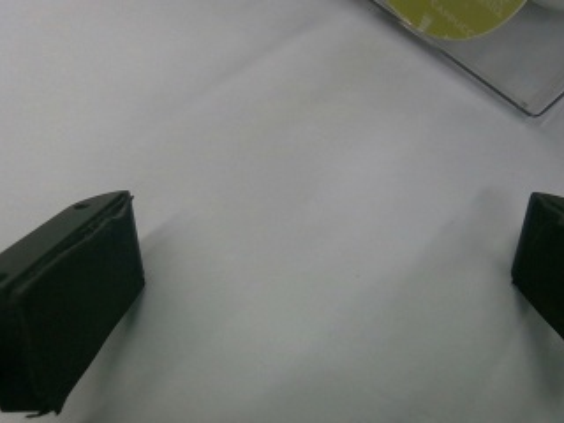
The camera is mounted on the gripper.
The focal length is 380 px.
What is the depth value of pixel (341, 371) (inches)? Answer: The depth is 3 inches.
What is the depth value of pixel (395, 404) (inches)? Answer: The depth is 3 inches.
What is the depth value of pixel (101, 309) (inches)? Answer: The depth is 3 inches.
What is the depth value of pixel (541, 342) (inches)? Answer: The depth is 3 inches.
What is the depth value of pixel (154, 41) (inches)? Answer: The depth is 5 inches.
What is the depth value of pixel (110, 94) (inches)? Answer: The depth is 5 inches.
